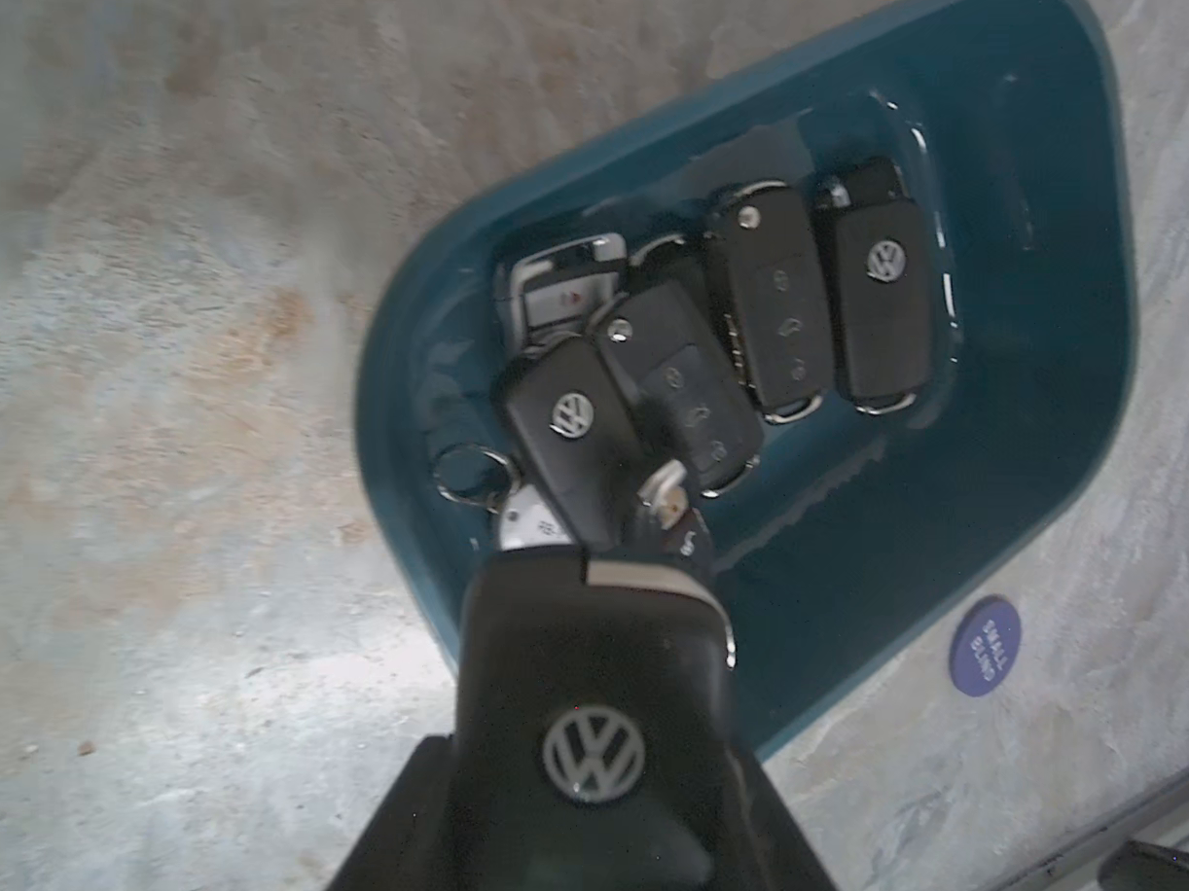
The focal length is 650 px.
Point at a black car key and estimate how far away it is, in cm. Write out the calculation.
Location: (760, 239)
Edges: (745, 188), (798, 417)
Size in pixels = sqrt((798 - 745)^2 + (417 - 188)^2) = 235 px
Physical size: about 7.1 cm
Distance = focal length * physical size / size in pixels = 650 * 7.1 / 235 = 19.6 cm
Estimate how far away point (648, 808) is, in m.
0.076
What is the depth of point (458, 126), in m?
0.185
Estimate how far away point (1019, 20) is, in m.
0.190
